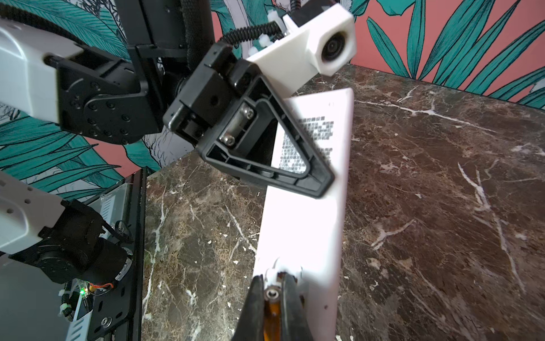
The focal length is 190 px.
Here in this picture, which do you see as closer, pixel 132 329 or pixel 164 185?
pixel 132 329

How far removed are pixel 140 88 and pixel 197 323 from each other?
0.285m

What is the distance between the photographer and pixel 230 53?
0.413ft

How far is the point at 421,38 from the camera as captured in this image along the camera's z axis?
0.441 meters

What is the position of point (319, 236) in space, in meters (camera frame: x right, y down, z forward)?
(0.026, 0.029, 0.101)

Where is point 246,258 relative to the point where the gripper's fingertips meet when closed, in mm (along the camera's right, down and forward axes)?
(-37, 72, 213)

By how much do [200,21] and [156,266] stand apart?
369 mm

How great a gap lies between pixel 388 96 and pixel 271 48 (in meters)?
0.428

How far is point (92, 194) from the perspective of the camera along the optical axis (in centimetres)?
57.9

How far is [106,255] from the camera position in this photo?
32.2cm

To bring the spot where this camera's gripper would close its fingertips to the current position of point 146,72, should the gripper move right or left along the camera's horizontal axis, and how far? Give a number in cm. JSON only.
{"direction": "left", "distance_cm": 10.8}

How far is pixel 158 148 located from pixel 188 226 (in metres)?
0.315

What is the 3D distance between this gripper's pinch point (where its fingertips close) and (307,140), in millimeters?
75

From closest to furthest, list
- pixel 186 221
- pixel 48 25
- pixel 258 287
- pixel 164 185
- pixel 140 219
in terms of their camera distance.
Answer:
1. pixel 258 287
2. pixel 48 25
3. pixel 186 221
4. pixel 140 219
5. pixel 164 185

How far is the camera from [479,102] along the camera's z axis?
35.8 centimetres

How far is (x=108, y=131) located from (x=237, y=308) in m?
0.250

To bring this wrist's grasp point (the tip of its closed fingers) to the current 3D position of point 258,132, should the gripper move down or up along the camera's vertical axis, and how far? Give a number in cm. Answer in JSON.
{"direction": "up", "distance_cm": 7.9}

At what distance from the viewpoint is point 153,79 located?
174mm

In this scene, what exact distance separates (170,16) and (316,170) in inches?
6.04

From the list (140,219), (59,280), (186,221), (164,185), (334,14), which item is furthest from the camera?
(164,185)

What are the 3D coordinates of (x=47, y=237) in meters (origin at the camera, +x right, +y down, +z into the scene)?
(-0.286, 0.072, 0.244)

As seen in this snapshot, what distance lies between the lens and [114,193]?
0.547 meters

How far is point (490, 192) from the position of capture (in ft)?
0.849

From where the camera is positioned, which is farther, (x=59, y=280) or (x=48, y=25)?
(x=59, y=280)

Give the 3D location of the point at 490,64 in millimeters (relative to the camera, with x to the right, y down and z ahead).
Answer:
(421, -203, 366)

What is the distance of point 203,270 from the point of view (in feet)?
1.039

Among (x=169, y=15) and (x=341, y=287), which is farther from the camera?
(x=341, y=287)
